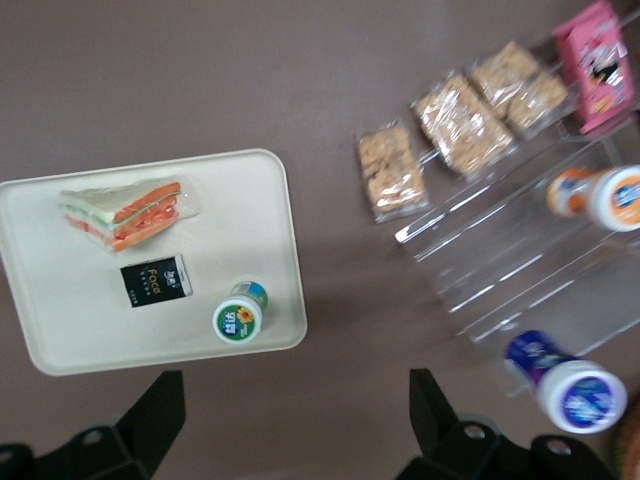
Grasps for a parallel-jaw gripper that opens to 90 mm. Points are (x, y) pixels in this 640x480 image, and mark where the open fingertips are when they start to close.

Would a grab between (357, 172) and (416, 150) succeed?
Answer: Yes

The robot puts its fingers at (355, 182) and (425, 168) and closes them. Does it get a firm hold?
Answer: Yes

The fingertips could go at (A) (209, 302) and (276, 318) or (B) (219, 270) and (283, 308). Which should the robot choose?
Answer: A

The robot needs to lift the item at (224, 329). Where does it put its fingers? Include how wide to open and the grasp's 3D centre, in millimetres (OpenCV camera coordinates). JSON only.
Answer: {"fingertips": [[215, 296], [270, 327]], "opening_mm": 74, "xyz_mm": [-97, 85, 458]}

